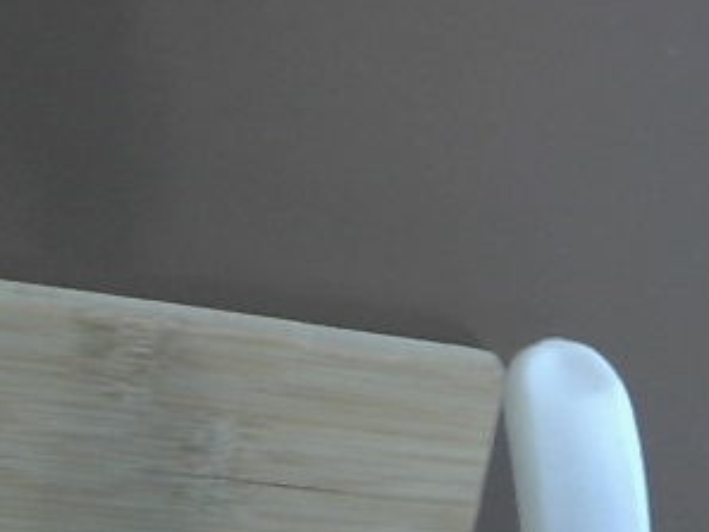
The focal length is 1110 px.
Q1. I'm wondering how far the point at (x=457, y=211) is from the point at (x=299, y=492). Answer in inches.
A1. about 2.9 in

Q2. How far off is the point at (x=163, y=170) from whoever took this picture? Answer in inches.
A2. about 10.4 in

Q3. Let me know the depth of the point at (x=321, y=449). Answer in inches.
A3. about 10.3 in

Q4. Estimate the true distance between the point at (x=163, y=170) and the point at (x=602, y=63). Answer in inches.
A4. about 4.3 in

